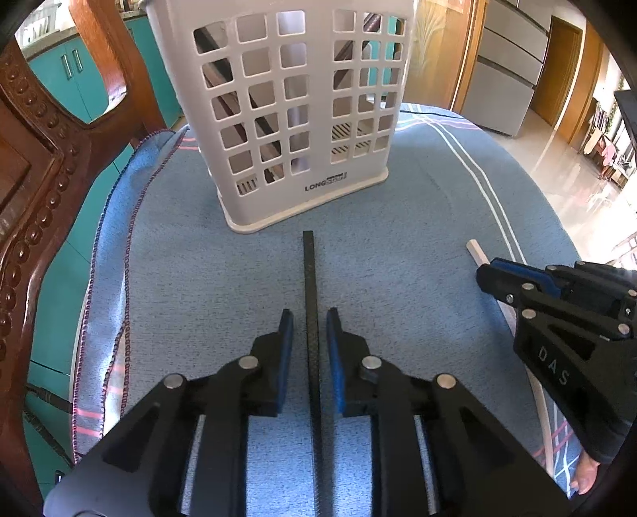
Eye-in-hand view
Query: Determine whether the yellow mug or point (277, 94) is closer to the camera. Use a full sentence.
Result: I don't see the yellow mug anywhere in the frame.
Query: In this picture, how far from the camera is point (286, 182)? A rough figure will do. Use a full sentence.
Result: Relative to the camera, point (286, 182) sits at a depth of 146 mm.
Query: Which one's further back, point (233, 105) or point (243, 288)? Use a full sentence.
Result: Depth comparison of point (233, 105) and point (243, 288): the farther is point (243, 288).
